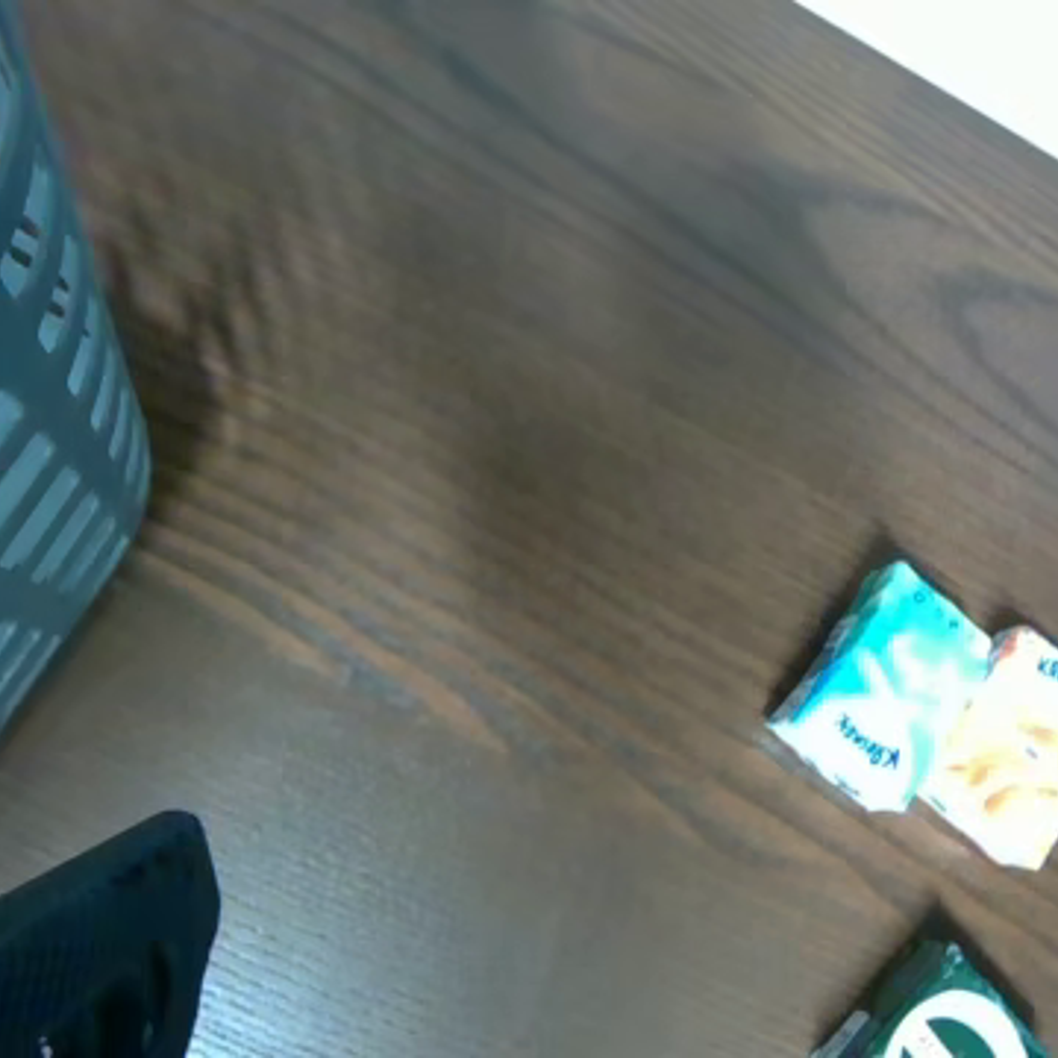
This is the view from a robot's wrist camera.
Prompt: I'd like to know the width of the packet at column 883, row 692.
Response: 4.9 centimetres

Prompt: What's the overall length of the packet at column 883, row 692?
Response: 7.6 centimetres

Prompt: distance camera the packet at column 883, row 692
Response: 33.0 centimetres

